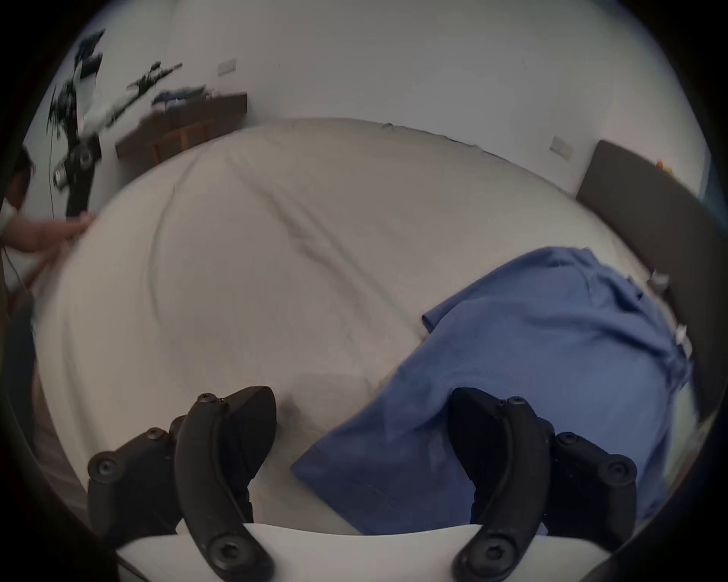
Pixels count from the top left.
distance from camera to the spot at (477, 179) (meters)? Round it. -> Roughly 0.39 m.
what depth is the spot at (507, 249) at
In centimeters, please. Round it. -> I'd estimate 20 cm.
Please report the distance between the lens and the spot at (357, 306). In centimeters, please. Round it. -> The camera is 13 cm from the spot at (357, 306).
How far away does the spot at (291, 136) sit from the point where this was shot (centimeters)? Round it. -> 44 cm from the camera.
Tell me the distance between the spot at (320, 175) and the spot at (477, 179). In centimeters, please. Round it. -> Around 35 cm.
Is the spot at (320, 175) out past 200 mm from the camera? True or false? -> true
